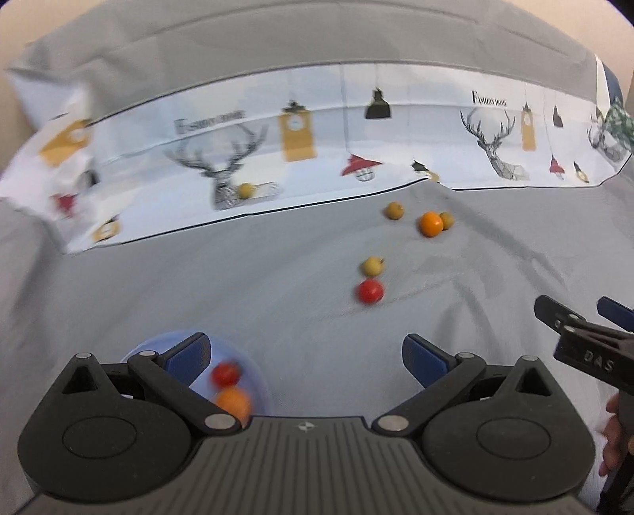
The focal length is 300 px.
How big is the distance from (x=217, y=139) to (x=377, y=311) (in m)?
0.407

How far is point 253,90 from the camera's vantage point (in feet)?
1.465

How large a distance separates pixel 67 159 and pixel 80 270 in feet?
0.681

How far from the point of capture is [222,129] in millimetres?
480

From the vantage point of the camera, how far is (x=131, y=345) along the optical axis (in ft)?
1.009

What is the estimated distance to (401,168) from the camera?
523mm

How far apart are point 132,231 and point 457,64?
71.0cm

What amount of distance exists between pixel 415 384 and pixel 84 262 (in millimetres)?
515

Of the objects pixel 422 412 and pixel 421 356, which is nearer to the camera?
pixel 422 412

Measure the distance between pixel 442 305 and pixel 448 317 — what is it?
0.063 ft

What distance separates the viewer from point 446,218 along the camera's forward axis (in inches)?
16.63

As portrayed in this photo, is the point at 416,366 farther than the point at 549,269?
No

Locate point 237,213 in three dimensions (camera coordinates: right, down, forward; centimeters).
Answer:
(-11.6, -8.3, 46.1)

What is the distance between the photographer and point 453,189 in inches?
18.32

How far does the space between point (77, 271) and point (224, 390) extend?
33.5cm

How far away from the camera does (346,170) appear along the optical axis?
515 millimetres

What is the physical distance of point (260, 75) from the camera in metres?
0.433

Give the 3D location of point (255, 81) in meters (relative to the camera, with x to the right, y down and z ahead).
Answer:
(-0.094, -0.321, 0.437)

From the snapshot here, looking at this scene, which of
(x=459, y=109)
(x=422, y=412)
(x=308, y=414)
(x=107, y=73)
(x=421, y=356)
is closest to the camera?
(x=422, y=412)

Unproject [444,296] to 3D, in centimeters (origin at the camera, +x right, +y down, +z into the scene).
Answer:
(17.7, 4.1, 35.7)

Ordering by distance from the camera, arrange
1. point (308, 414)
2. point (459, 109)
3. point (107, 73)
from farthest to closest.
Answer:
point (459, 109)
point (107, 73)
point (308, 414)

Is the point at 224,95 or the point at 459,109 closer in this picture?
the point at 224,95

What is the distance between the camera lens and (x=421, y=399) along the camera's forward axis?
0.067m
